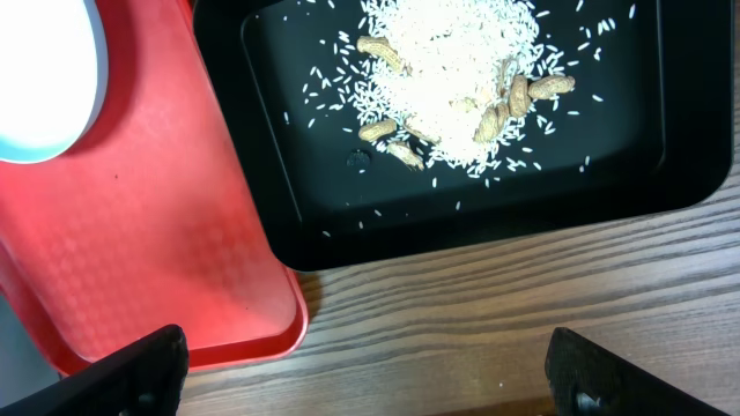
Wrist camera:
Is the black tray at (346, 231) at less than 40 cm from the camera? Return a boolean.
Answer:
true
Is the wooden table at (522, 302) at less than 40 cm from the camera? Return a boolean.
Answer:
true
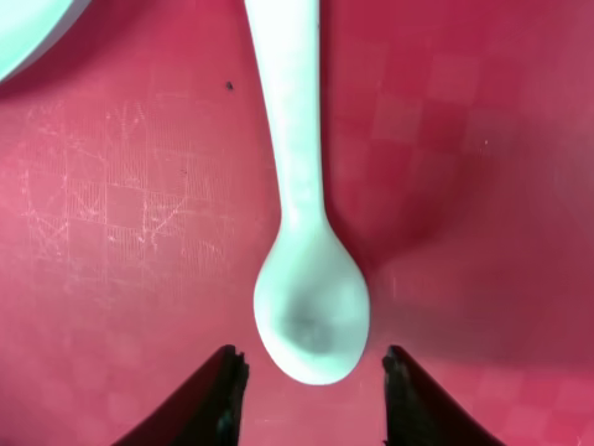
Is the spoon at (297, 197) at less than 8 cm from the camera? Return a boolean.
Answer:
false
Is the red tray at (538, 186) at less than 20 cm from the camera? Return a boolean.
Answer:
true
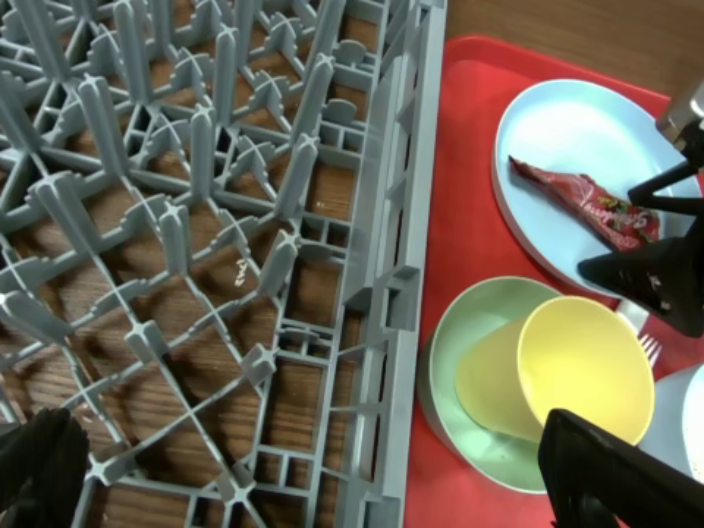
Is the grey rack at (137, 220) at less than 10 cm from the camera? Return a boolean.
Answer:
false
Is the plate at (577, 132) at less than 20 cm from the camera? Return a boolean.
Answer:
false
